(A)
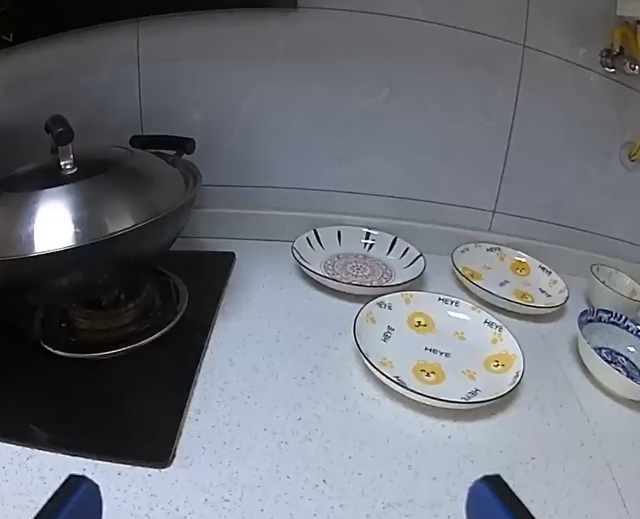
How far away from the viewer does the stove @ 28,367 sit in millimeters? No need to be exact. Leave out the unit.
394
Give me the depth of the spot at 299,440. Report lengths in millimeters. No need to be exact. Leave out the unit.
355
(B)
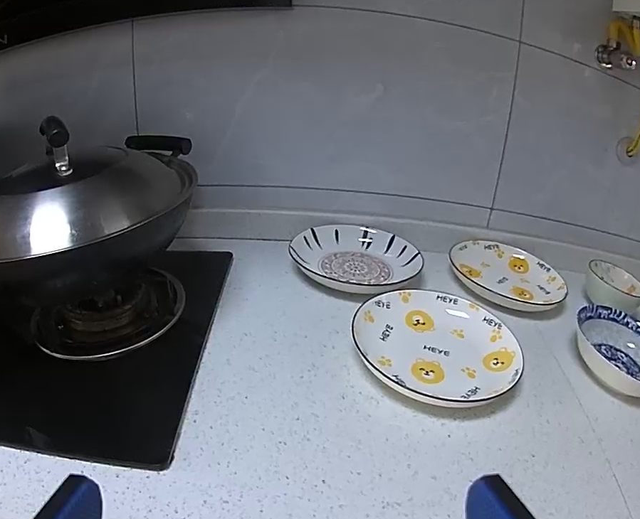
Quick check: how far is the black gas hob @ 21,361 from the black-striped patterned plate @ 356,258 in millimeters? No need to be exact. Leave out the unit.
488
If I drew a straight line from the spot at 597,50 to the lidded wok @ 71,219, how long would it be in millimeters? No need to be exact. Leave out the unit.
791
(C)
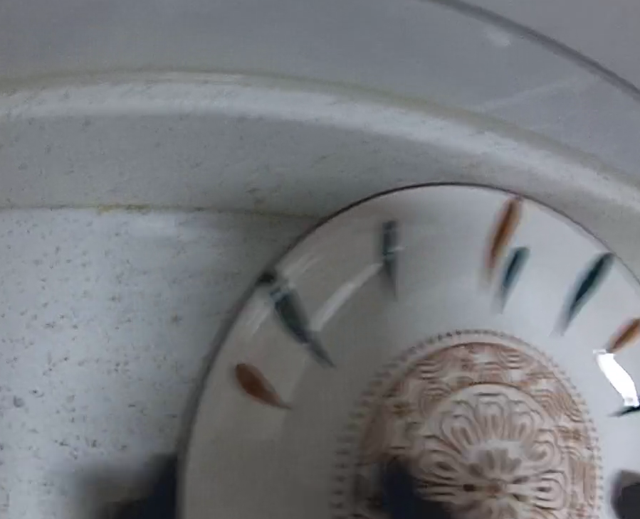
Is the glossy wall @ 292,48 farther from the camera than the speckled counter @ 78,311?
no
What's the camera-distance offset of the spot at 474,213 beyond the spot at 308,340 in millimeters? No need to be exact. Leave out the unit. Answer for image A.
227
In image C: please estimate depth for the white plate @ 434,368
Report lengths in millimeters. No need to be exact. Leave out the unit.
139
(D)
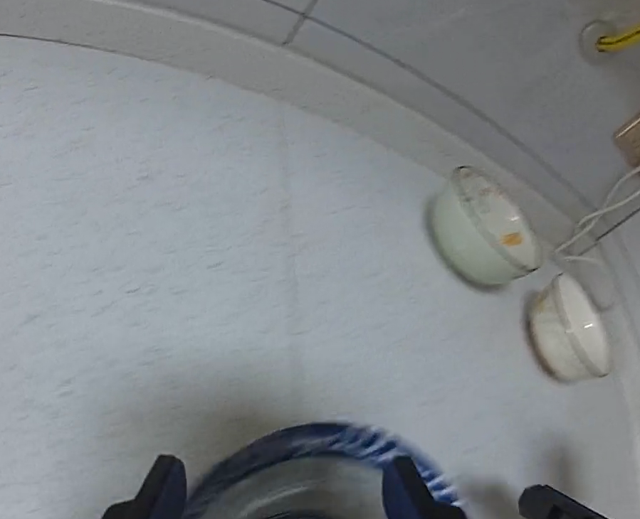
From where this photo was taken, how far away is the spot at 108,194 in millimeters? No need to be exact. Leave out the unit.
237
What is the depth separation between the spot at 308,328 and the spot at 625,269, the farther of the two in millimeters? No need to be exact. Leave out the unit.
325
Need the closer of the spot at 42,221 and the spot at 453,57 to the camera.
spot at 42,221
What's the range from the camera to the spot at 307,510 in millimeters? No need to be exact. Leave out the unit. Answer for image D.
183
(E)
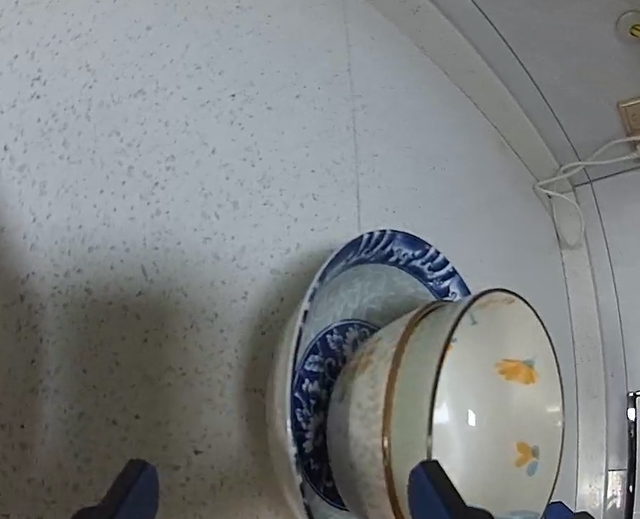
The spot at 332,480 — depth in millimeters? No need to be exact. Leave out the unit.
164
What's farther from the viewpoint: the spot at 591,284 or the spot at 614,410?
spot at 591,284
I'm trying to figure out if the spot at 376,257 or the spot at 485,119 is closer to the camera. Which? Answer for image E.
spot at 376,257
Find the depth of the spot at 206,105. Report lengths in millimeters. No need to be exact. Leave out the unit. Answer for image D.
331
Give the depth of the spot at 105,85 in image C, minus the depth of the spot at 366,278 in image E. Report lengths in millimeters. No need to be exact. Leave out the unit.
-114
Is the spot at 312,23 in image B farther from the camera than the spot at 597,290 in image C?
yes
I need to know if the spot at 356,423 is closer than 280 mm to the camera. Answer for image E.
yes
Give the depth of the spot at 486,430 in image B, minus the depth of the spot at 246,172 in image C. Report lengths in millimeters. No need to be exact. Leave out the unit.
244
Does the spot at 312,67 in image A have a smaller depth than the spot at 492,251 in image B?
yes
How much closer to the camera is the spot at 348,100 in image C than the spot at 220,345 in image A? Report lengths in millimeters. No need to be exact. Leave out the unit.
351
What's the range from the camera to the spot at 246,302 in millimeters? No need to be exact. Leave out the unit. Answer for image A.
550
